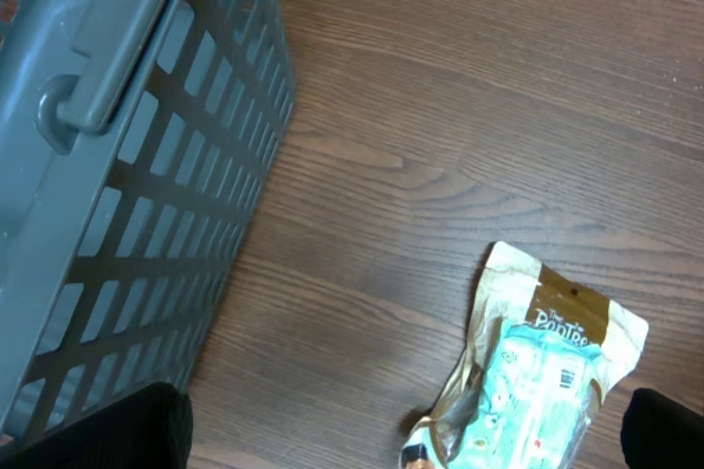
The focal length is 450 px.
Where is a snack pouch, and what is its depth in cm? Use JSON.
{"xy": [556, 339], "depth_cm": 34.9}
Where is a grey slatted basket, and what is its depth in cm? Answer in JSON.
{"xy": [71, 312], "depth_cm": 16.9}
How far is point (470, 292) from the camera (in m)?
0.394
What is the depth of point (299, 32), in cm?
40.5
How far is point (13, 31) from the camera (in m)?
0.360
